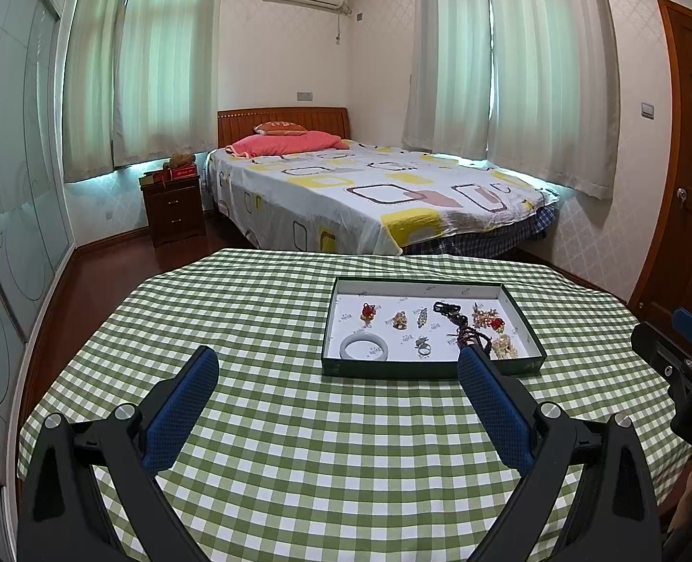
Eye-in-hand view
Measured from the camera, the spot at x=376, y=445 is 1.0 ft away.
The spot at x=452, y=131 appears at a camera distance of 6.0 ft.
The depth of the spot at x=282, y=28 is 6.5 ft.
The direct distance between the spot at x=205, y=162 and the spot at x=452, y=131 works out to 6.4 ft.
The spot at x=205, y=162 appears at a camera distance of 7.0 ft.
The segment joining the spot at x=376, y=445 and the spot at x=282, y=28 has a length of 10.1 ft.
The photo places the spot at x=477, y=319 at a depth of 1.6 ft.
